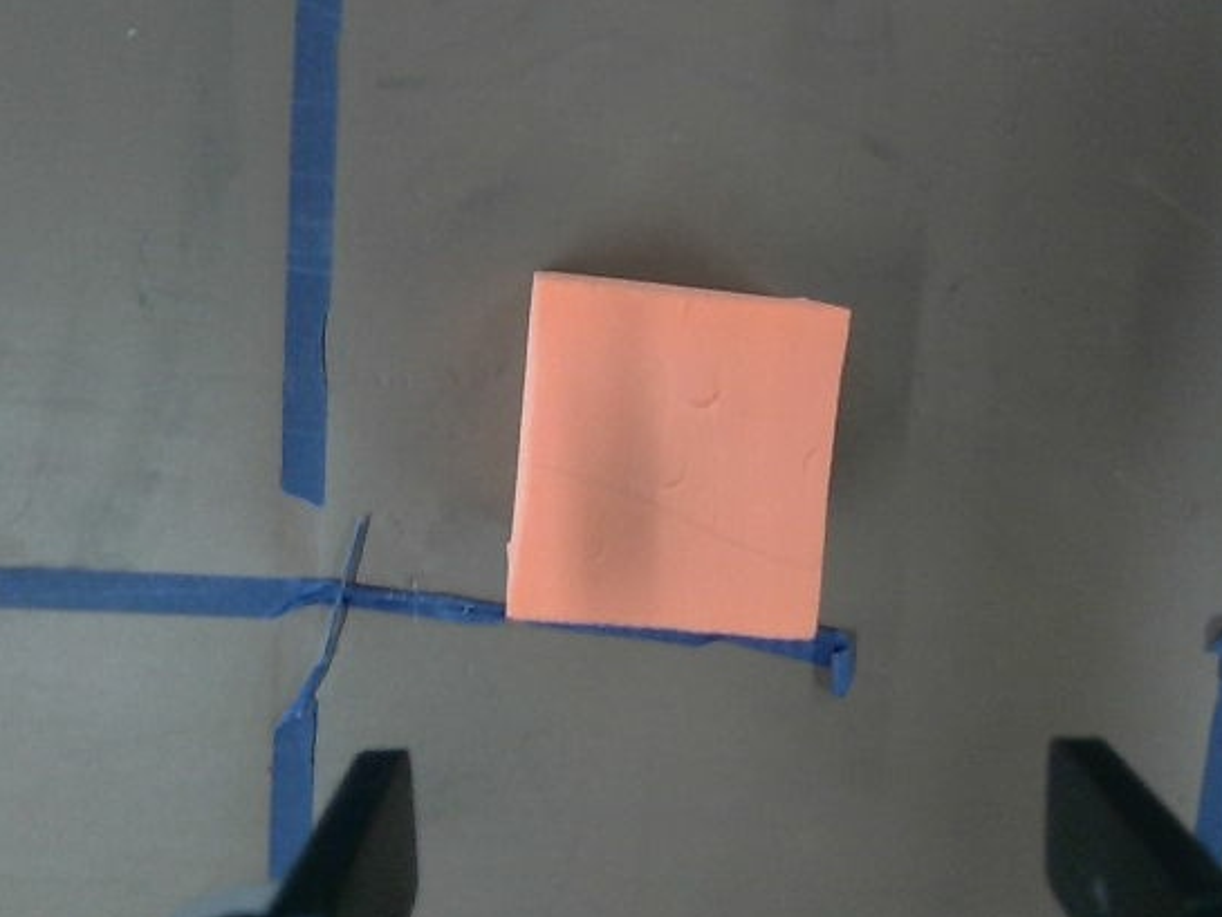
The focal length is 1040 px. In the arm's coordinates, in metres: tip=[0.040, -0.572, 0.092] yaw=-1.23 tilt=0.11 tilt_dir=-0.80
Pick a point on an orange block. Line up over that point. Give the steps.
Orange block: pixel (678, 406)
Spot straight below the gripper: (659, 607)
Offset right in the image ~ -0.002 m
Offset up in the image ~ 0.054 m
Image right, in the arm's axes = (cos(yaw), sin(yaw)) = (cos(-1.23), sin(-1.23)) = (0.334, -0.942)
Image up, in the arm's axes = (-sin(yaw), cos(yaw)) = (0.942, 0.334)
Move = offset right * image right + offset up * image up = -0.002 * (0.334, -0.942) + 0.054 * (0.942, 0.334) = (0.050, 0.020) m
New position = tip + move = (0.040, -0.572) + (0.050, 0.020) = (0.090, -0.552) m
Distance to move = sqrt(0.050**2 + 0.020**2) = 0.054 m
Lined up to begin with (within 0.02 m)? 0.054 >= 0.02, so no
